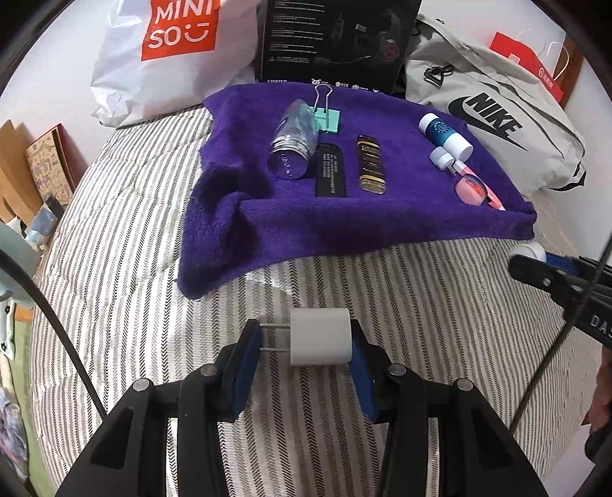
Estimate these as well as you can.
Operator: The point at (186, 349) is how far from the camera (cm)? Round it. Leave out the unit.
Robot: 12
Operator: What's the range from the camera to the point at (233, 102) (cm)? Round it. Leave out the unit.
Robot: 19
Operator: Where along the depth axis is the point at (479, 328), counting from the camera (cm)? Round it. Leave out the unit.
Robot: 14
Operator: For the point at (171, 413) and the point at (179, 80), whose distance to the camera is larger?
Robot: point at (179, 80)
